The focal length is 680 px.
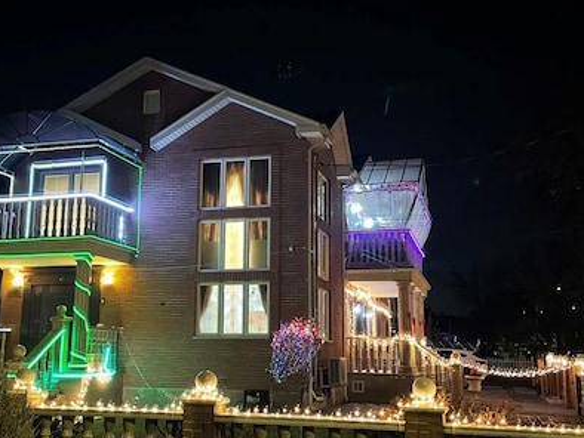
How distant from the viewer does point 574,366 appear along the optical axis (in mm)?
17717

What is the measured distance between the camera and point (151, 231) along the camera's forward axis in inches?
721

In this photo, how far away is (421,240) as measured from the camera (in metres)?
27.8

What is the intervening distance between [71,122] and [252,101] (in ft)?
15.5

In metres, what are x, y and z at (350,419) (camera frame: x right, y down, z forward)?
(0.52, 1.80, 6.14)

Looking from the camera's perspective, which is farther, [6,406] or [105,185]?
[105,185]

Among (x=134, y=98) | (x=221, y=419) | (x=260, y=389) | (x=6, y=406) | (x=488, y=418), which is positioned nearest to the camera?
(x=6, y=406)

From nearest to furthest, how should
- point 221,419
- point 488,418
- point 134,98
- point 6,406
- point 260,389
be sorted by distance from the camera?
point 6,406 < point 221,419 < point 488,418 < point 260,389 < point 134,98

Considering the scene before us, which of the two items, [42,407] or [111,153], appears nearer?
[42,407]

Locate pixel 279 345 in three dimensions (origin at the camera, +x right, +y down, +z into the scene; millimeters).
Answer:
(-314, 3070, 16498)

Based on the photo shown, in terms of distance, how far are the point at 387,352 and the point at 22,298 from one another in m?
11.1

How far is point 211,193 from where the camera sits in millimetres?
18427

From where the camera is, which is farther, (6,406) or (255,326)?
(255,326)

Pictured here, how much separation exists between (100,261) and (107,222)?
41.9 inches

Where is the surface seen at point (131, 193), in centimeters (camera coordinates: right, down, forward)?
(-444, -71, 1858)

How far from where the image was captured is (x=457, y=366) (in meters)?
21.5

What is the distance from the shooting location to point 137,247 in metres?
18.2

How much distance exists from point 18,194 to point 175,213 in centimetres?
472

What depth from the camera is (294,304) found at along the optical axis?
1711 centimetres

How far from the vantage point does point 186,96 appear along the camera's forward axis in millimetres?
19281

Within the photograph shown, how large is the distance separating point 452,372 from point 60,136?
43.3 feet

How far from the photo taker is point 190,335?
17.5 m

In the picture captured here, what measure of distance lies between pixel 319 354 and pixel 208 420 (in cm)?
1198
